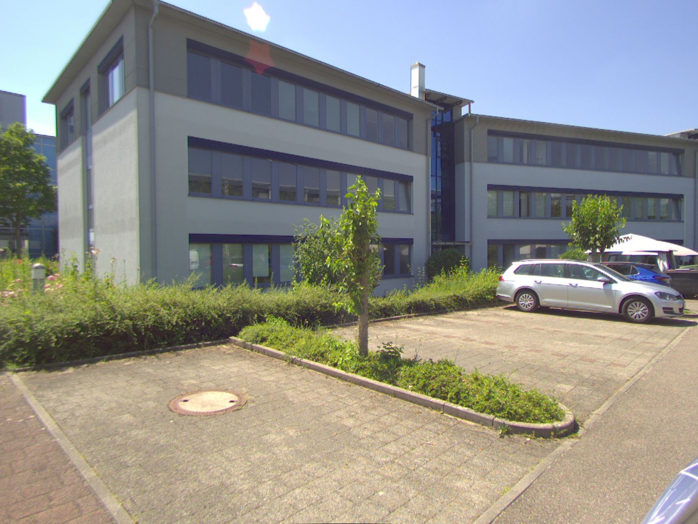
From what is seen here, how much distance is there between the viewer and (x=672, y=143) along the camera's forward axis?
30.9m

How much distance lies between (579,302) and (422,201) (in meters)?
12.9

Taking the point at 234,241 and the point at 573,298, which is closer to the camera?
the point at 573,298

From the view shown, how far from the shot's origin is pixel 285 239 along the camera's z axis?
17.4 meters

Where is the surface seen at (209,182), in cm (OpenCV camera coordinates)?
(-499, -273, 1545)

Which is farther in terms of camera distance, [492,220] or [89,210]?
[492,220]

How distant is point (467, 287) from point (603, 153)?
75.0 feet

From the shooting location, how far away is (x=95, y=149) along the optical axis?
17231mm

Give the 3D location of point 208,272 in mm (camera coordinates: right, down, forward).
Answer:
(-4997, 358, 15408)

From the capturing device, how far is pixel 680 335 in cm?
854

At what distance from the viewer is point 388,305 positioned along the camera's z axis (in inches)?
413

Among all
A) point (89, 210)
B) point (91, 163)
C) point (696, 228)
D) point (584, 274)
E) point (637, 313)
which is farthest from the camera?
point (696, 228)

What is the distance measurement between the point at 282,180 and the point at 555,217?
18.8 m

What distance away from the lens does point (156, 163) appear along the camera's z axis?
1395 centimetres

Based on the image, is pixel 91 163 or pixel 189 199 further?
pixel 91 163

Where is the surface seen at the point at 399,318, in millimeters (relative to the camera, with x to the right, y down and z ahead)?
(1179, 1267, 10027)

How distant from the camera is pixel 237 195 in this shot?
633 inches

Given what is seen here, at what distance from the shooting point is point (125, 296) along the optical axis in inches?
258

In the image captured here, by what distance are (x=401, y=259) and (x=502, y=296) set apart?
9802mm

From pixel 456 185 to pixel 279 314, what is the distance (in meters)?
20.7

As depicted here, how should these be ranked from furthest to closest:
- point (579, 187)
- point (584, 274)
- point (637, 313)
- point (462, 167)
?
point (579, 187)
point (462, 167)
point (584, 274)
point (637, 313)

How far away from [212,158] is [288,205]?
3.42 m

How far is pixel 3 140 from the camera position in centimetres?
3142
